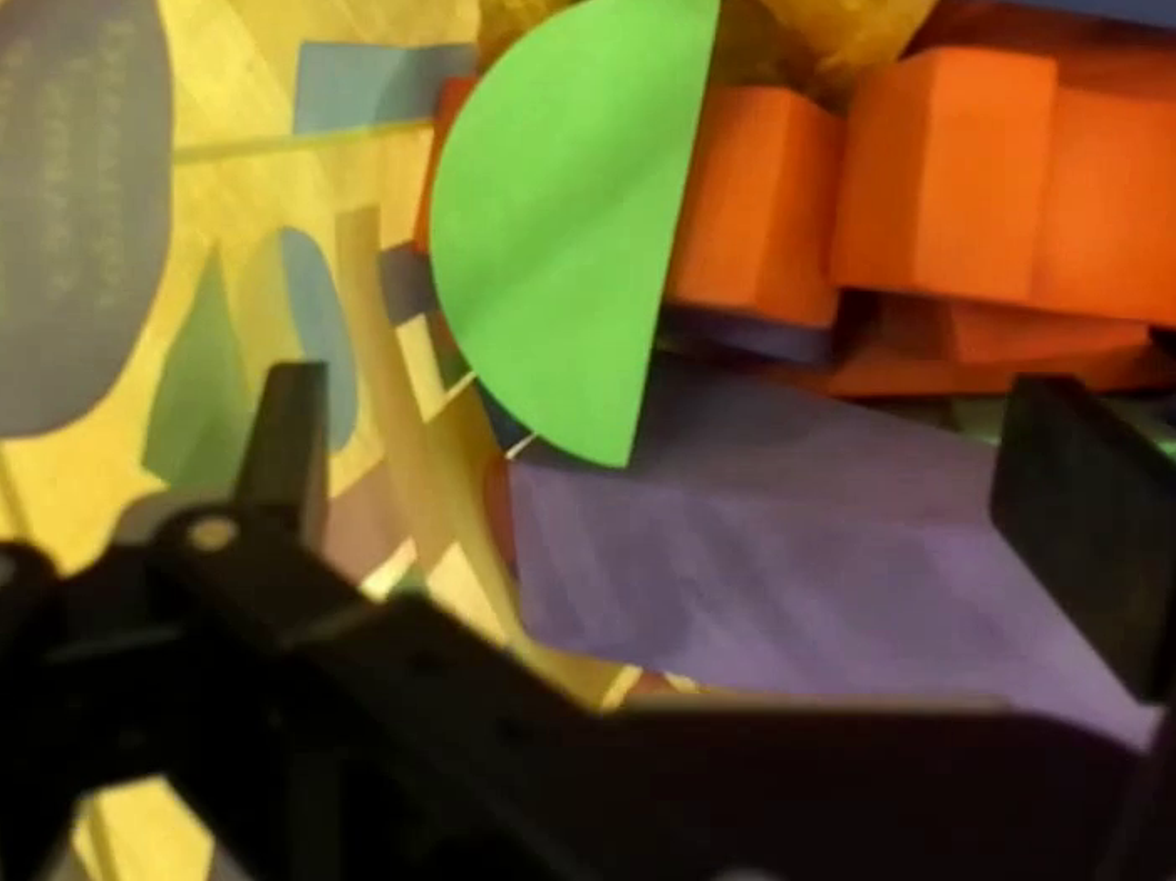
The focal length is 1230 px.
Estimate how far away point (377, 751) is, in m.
0.09
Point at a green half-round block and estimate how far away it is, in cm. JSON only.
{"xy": [572, 138], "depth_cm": 20.2}
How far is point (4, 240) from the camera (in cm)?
13.8
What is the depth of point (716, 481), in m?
0.22
